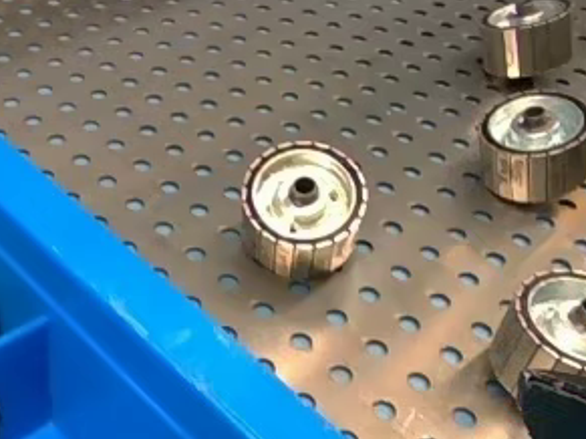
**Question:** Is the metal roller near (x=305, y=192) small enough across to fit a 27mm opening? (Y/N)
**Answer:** N.

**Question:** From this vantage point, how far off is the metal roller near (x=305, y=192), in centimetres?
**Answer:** 25.0

